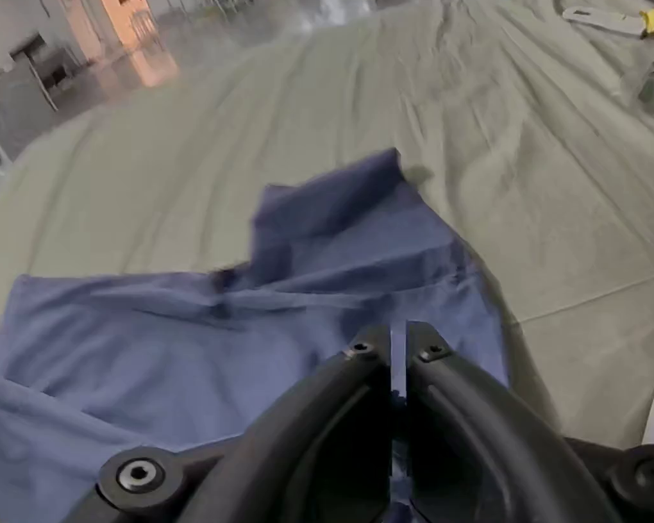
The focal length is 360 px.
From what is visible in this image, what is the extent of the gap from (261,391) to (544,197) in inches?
10.57

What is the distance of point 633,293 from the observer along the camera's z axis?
19.0cm

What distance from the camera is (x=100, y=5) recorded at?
4.639 m

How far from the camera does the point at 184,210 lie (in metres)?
0.423

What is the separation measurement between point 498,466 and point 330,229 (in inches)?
10.21

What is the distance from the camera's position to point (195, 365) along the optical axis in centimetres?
28.8

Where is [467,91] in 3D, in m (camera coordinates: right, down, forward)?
(0.168, -0.203, 0.383)

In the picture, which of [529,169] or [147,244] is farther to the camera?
[147,244]

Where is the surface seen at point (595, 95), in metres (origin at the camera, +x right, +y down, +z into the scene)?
(0.299, -0.174, 0.297)

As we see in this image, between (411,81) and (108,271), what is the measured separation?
18.25 inches

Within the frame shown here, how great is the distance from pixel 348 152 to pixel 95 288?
1.100ft

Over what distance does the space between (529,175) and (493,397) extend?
273mm

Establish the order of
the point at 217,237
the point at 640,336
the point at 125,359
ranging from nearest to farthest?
1. the point at 640,336
2. the point at 125,359
3. the point at 217,237

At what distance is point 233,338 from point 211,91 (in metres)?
0.555

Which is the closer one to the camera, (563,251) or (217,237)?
(563,251)

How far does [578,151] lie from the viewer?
0.887 feet

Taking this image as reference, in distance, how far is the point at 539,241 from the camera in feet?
0.797

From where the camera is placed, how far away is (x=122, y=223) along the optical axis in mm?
457

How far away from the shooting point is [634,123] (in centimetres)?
25.6

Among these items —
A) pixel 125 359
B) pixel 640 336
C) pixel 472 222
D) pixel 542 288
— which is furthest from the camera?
pixel 125 359

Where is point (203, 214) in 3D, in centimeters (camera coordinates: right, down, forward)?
(-14.2, -4.8, 40.6)

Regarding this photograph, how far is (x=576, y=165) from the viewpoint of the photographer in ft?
0.866

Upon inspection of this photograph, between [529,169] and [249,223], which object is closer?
[529,169]
